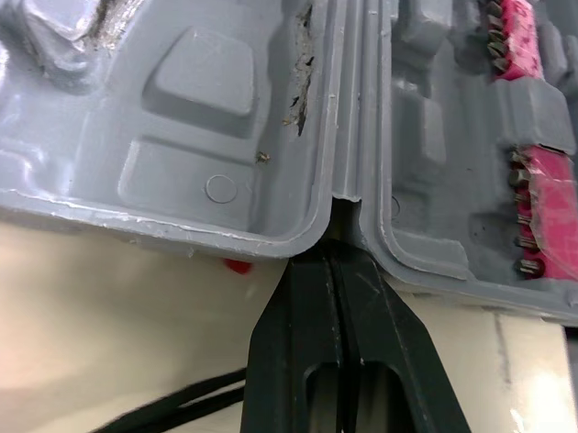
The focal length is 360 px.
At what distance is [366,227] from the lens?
0.081 meters

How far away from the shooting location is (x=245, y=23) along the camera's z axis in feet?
0.394

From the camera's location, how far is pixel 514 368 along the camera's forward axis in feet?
0.420

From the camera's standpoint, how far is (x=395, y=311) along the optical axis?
6.5cm

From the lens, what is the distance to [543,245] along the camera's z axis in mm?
111

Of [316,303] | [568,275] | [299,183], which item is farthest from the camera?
[568,275]

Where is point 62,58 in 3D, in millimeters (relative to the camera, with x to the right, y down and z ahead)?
(-56, -39, 88)

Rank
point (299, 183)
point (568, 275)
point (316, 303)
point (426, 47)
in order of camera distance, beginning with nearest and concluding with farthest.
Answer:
1. point (316, 303)
2. point (299, 183)
3. point (568, 275)
4. point (426, 47)

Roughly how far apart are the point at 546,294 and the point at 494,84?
8.2 centimetres

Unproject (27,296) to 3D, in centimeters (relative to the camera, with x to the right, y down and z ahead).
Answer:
(-6.5, 2.0, 8.9)

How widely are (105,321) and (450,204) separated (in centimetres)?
11.1

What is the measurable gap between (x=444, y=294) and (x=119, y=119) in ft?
0.316

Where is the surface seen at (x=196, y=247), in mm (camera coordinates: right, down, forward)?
(-19, 6, 73)

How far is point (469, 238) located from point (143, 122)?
107 millimetres

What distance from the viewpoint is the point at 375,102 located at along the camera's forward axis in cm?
9.2

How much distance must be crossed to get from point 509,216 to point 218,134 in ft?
0.333

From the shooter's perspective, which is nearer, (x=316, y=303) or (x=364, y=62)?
(x=316, y=303)

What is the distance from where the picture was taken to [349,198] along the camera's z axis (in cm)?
8.3

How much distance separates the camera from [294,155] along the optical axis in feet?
0.314

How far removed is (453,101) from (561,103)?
37mm

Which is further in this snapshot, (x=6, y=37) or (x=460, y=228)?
(x=460, y=228)

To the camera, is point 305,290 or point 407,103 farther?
point 407,103

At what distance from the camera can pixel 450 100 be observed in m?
0.140
